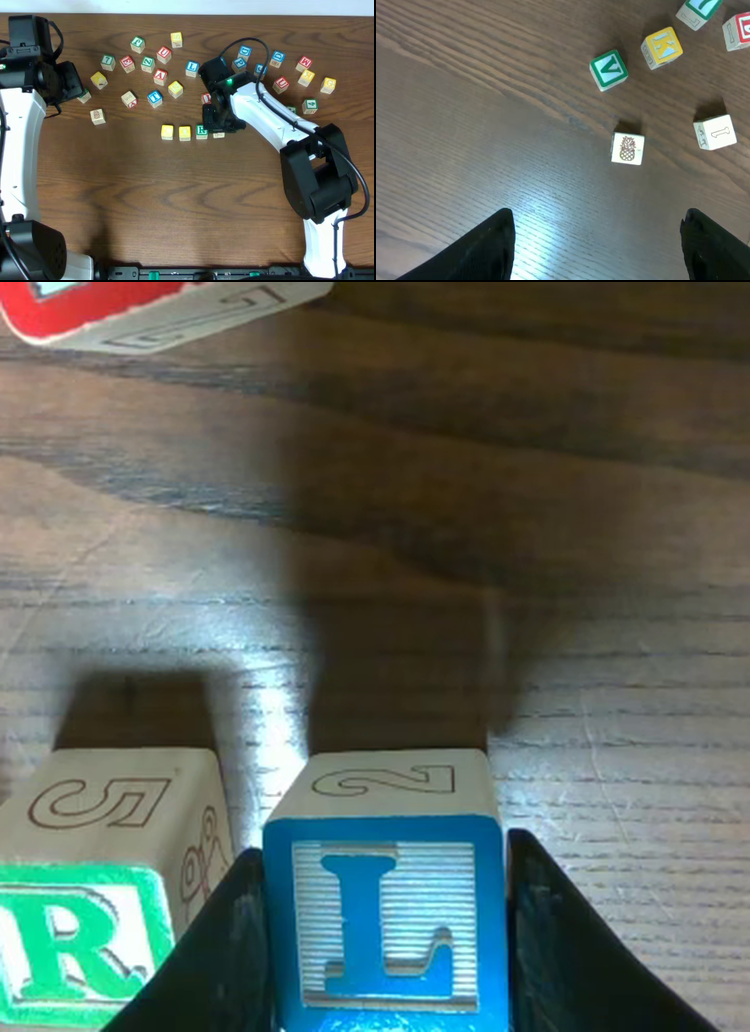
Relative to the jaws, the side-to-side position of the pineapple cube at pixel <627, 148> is 1.3 inches to the right.
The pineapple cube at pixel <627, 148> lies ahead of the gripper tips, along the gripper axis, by 6.6 inches.
